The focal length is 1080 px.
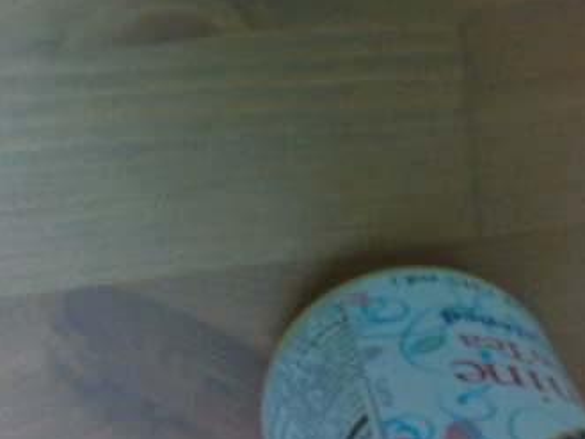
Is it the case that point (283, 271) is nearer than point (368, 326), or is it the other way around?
point (368, 326)

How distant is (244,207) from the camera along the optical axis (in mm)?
211

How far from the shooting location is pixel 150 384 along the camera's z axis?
0.222m

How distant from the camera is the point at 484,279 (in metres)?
0.220

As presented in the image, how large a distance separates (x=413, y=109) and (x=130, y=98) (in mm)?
54

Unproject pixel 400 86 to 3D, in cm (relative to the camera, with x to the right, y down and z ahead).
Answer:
(2.1, -2.6, 20.5)

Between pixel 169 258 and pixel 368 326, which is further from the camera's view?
pixel 169 258

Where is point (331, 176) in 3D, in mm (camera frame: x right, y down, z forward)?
(8, -8, 210)

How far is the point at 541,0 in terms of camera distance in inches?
7.97

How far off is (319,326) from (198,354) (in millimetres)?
35

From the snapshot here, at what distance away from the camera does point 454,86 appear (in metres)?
0.206

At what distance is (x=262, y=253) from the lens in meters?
0.214

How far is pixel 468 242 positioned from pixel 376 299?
3.2 cm

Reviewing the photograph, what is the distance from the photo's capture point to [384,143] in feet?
0.686

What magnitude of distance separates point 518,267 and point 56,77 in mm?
99

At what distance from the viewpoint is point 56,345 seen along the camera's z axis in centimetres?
21.7

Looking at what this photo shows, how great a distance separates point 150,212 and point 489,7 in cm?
7.6

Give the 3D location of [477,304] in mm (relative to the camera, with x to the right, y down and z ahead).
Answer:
(33, 15, 194)

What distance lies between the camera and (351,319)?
0.193 meters

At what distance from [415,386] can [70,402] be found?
3.18 inches
